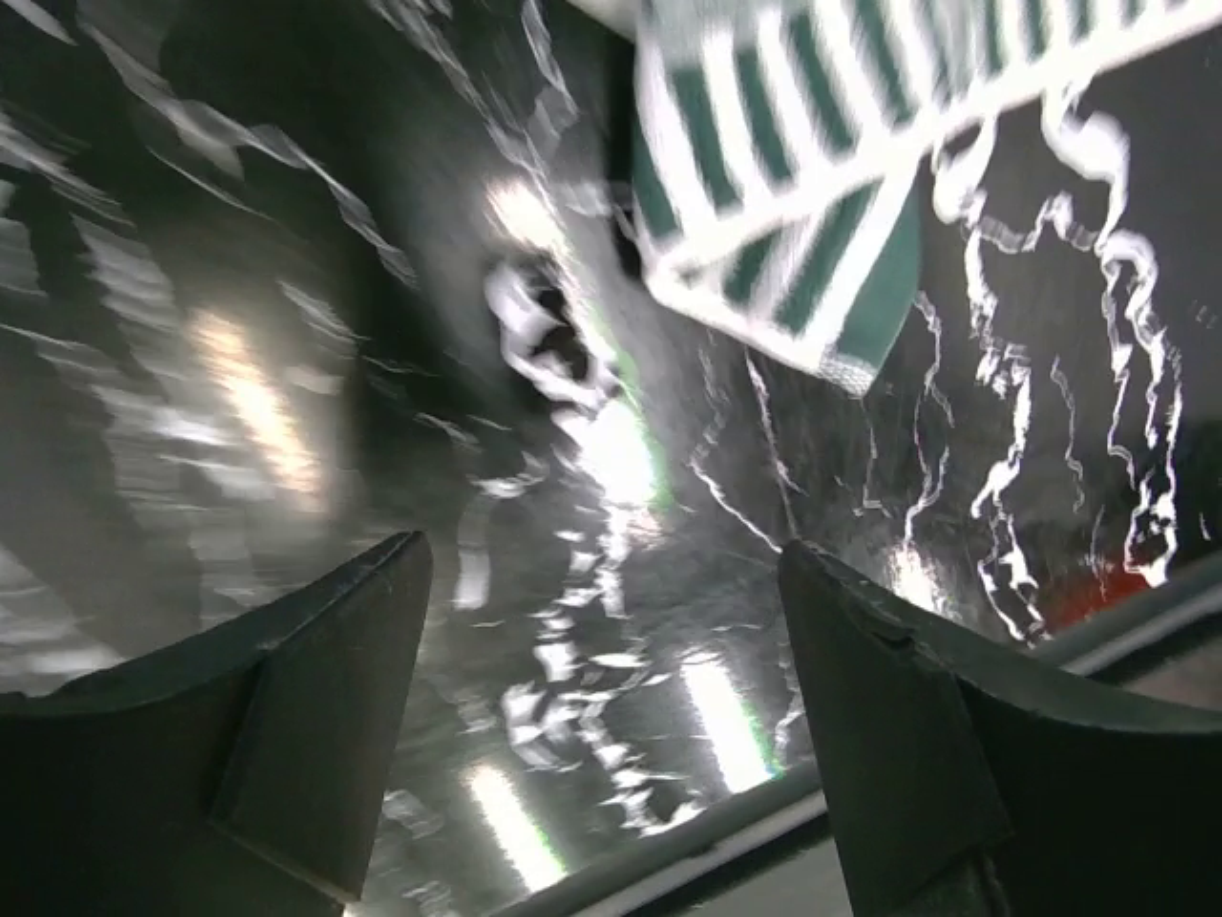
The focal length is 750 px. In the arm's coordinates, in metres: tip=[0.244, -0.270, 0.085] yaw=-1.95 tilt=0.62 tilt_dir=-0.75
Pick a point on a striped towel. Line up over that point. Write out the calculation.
Striped towel: at (791, 115)
Going straight down, the gripper lands at: (548, 468)
Gap right in the picture ≈ 0.052 m
Gap up in the picture ≈ 0.091 m
Picture right, in the arm's axes = (cos(yaw), sin(yaw)) = (cos(-1.95), sin(-1.95)) = (-0.370, -0.929)
Picture up, in the arm's axes = (-sin(yaw), cos(yaw)) = (0.929, -0.370)
Move = gap right · picture right + gap up · picture up = 0.052 · (-0.370, -0.929) + 0.091 · (0.929, -0.370) = (0.065, -0.082) m
Goal = tip + move = (0.244, -0.270) + (0.065, -0.082) = (0.309, -0.352) m
Length of the move = √(0.065² + (-0.082)²) = 0.105 m
Lined up already (within 0.02 m)? 0.105 ≥ 0.02, so no
